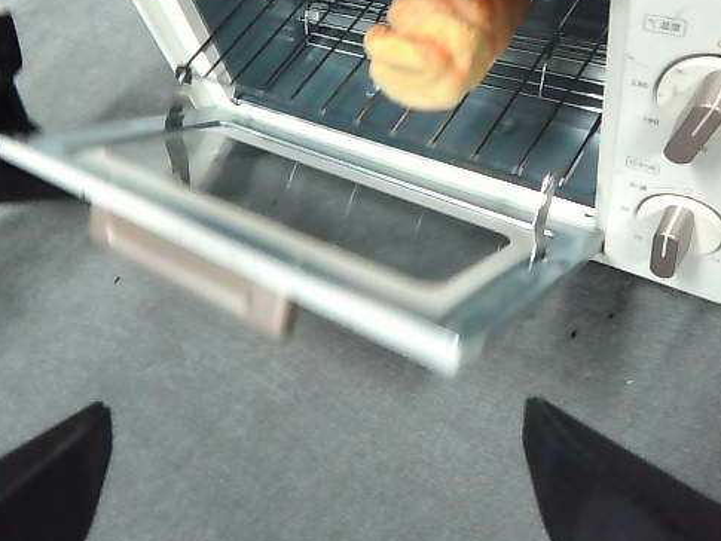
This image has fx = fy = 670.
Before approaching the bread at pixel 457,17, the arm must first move 6.9 centimetres right and 6.4 centimetres up.
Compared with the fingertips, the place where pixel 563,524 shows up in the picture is lower.
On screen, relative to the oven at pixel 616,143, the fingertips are lower.
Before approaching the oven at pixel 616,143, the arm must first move 12.3 centimetres right and 1.7 centimetres up.
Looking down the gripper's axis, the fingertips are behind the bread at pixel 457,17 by 24.5 centimetres.
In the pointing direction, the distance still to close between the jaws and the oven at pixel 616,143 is 17.2 centimetres.
